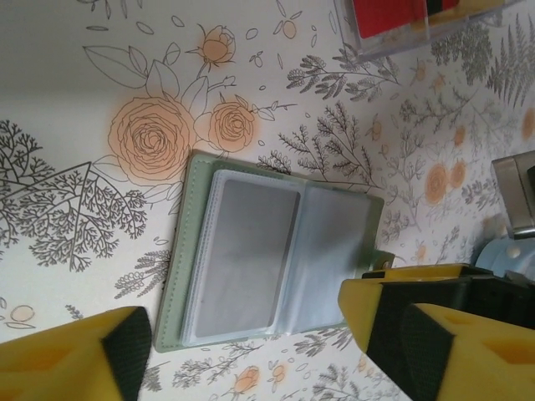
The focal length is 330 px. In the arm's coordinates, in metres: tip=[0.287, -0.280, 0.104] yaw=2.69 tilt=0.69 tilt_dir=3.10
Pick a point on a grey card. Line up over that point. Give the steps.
Grey card: at (247, 251)
Going straight down, the gripper lands at: (172, 245)
Offset right in the image: about 0.040 m
Offset up in the image: about -0.011 m
Image right, in the arm's axes = (cos(yaw), sin(yaw)) = (cos(2.69), sin(2.69)) = (-0.900, 0.436)
Image up, in the arm's axes = (-sin(yaw), cos(yaw)) = (-0.436, -0.900)
Move = offset right * image right + offset up * image up = 0.040 * (-0.900, 0.436) + (-0.011) * (-0.436, -0.900) = (-0.031, 0.027) m
Target = tip + move = (0.287, -0.280) + (-0.031, 0.027) = (0.256, -0.253) m
Distance to move = sqrt((-0.031)^2 + 0.027^2) = 0.041 m
Lined up already (within 0.02 m)? 0.041 >= 0.02, so no
